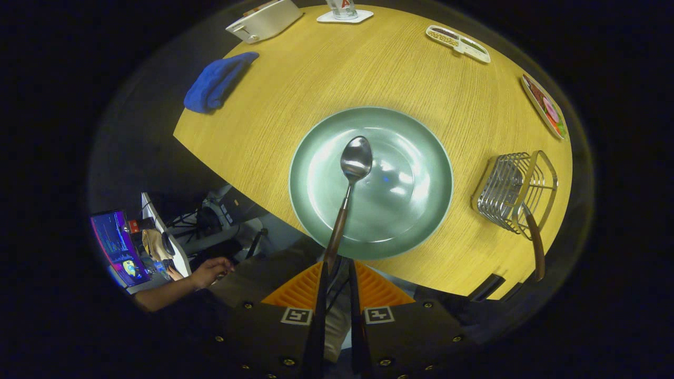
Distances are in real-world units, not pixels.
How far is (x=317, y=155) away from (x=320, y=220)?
0.331 ft

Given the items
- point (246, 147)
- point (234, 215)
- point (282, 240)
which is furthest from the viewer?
point (282, 240)

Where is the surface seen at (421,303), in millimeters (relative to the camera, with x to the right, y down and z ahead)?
(43, 66, 68)

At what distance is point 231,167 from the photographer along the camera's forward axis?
0.904ft

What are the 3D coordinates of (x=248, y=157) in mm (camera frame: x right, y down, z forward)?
(-161, -77, 263)

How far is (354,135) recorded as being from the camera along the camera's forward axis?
8.33 inches

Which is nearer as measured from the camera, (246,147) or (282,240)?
(246,147)

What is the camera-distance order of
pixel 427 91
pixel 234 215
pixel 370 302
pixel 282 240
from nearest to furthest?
pixel 370 302
pixel 427 91
pixel 234 215
pixel 282 240

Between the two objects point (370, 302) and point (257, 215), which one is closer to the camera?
point (370, 302)

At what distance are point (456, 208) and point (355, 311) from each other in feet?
0.679

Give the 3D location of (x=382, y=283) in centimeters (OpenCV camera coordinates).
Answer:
(2.8, 6.9, 10.3)

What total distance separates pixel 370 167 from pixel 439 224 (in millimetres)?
119

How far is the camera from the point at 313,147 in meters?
0.215

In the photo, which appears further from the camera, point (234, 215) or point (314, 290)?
point (234, 215)

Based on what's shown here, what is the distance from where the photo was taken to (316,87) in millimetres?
221

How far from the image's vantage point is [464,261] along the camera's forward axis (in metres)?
0.208

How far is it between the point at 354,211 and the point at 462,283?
0.825ft

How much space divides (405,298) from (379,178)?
16.7 centimetres

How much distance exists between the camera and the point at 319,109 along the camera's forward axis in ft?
0.739

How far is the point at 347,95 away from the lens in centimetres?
21.4

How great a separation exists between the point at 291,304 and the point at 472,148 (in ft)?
0.929

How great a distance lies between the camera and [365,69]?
0.200m

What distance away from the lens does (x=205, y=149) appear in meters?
0.294
